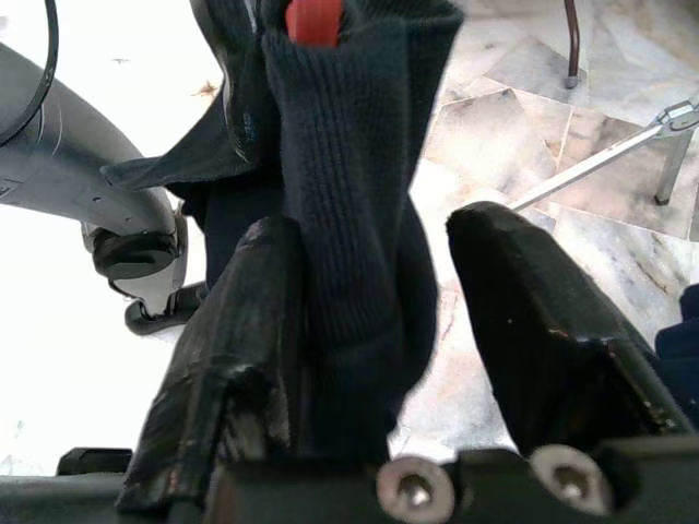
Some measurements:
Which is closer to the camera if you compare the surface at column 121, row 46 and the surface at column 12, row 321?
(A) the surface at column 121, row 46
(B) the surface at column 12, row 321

B

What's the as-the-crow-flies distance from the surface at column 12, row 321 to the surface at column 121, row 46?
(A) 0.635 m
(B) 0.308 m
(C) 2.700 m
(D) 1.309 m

A

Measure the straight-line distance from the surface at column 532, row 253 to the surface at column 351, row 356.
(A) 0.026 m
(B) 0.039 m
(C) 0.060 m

B

